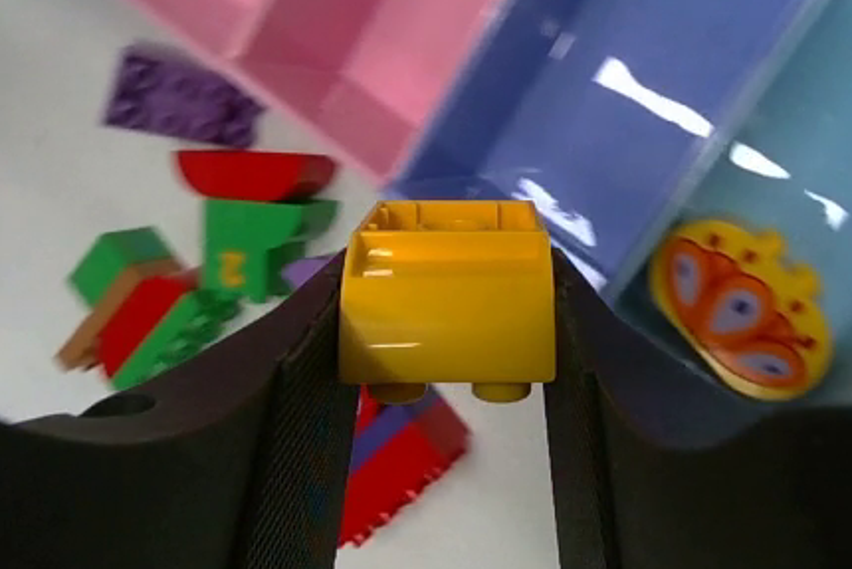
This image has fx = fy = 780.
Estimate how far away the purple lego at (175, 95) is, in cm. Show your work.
Physical size: about 6.2 cm
Edge pixels: (116, 82), (261, 114)
Size in pixels = sqrt((261 - 116)^2 + (114 - 82)^2) = 148 px
Depth = focal length * physical size / size in pixels = 780 * 6.2 / 148 = 32.7 cm
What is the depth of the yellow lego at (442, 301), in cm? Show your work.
Physical size: about 3.1 cm
Edge pixels: (341, 301), (553, 301)
Size in pixels = 553 - 341 = 212 px
Depth = focal length * physical size / size in pixels = 780 * 3.1 / 212 = 11.4 cm
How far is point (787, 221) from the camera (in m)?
0.27
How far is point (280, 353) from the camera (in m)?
0.09
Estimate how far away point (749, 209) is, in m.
0.28
